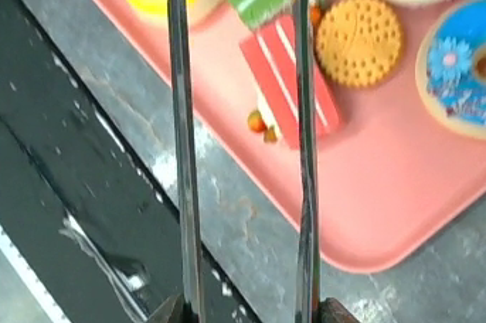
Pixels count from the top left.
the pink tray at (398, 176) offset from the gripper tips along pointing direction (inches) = 5.7
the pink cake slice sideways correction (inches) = right by 0.4
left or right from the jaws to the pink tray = right
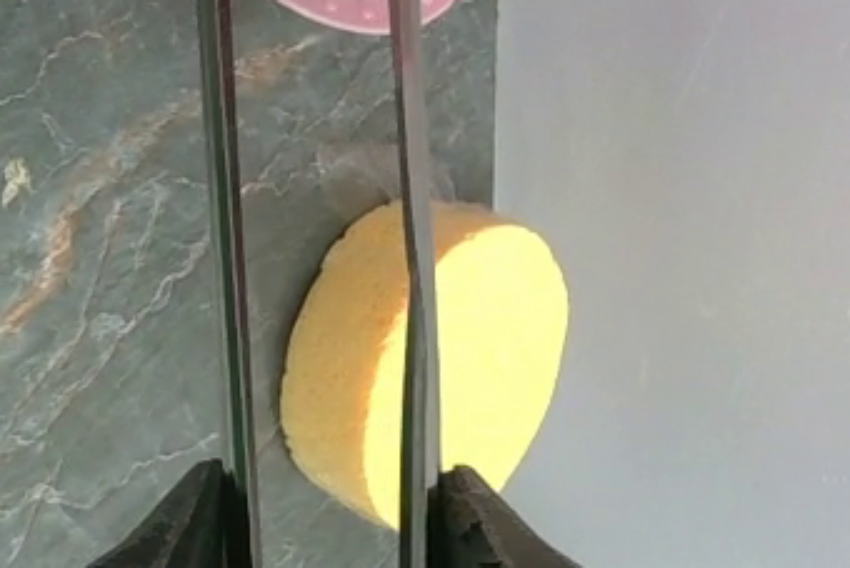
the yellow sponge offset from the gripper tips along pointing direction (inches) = 5.5
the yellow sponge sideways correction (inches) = right by 2.2
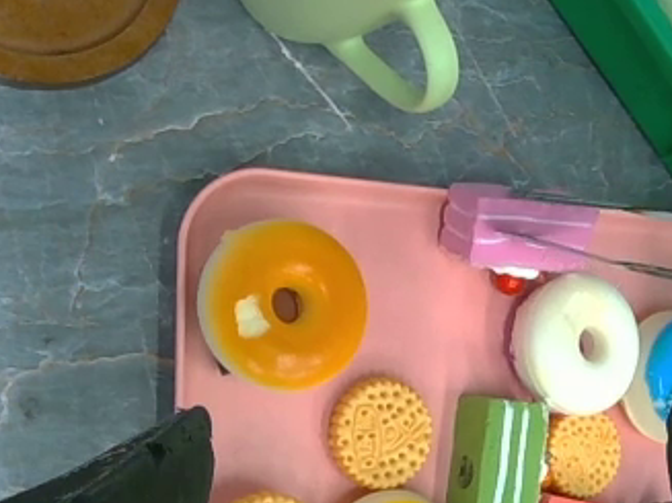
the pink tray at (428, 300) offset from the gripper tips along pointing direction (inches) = 6.7
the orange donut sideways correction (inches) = left by 2.5
